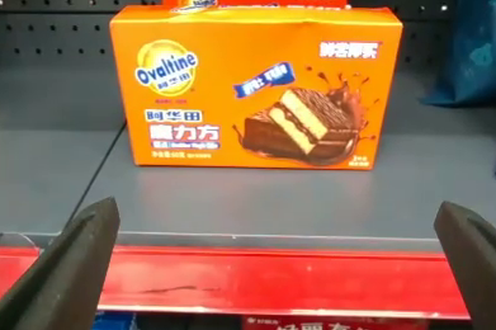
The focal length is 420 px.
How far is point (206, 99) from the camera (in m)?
0.290
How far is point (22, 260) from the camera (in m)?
0.248
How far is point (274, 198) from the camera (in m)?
0.284
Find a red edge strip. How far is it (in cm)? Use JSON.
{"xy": [166, 278], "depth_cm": 25.3}
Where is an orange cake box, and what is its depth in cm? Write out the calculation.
Position in the image: (256, 81)
Edges: (121, 84), (388, 89)
Apparent size = sqrt((388 - 121)^2 + (89 - 84)^2) = 267 px
Real size: about 18.4 cm
Distance from the camera = focal length * real size / apparent size = 420 * 18.4 / 267 = 28.9 cm
